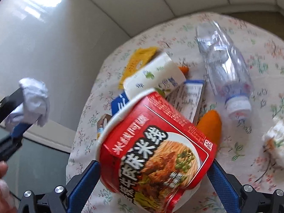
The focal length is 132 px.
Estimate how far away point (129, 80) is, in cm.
18.9
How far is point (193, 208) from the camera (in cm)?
14.0
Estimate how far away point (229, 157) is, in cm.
14.1
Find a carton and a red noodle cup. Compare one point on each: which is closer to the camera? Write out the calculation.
Carton: at (154, 77), depth ≈ 17.0 cm
Red noodle cup: at (154, 155), depth ≈ 9.2 cm
Comparison: 9.2 < 17.0
Closer to the camera: red noodle cup
